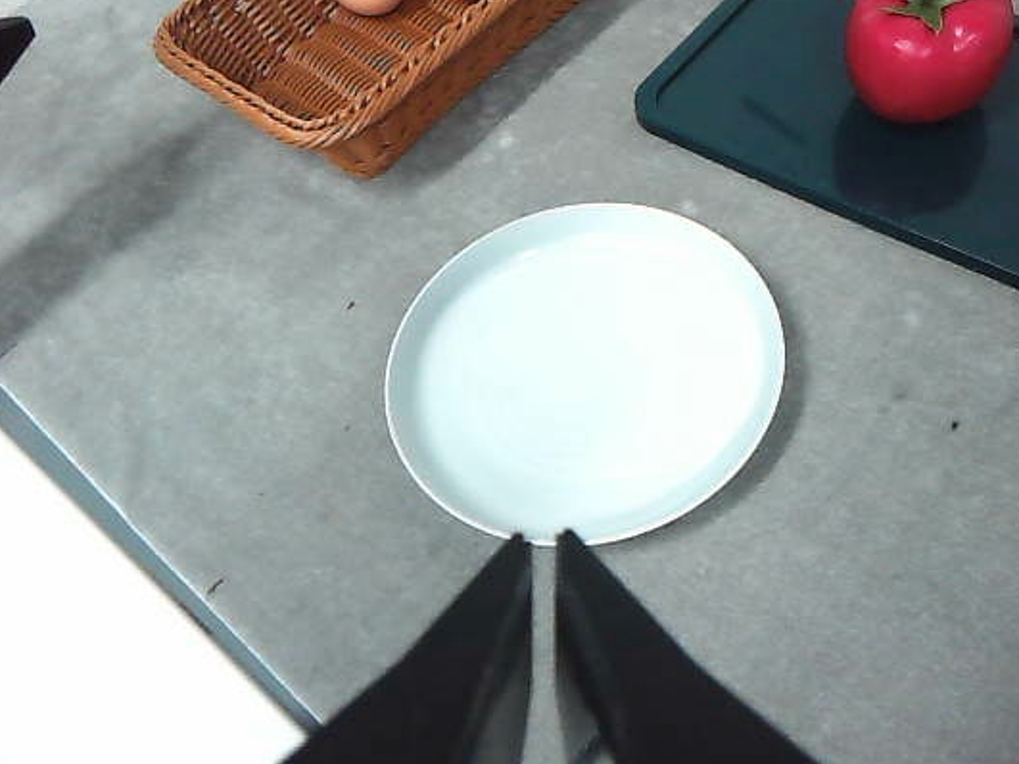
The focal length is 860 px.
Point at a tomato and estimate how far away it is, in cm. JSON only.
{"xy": [931, 31], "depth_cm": 39.6}
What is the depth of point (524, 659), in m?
0.107
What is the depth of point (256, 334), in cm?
47.3
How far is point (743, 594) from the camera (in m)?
0.342
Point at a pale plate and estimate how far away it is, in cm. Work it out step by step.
Pixel: (582, 371)
Edges: (384, 374), (783, 374)
Size in pixels = 783 - 384 = 399 px
Real size ≈ 18.5 cm
Depth = focal length * real size / size in pixels = 860 * 18.5 / 399 = 39.9 cm
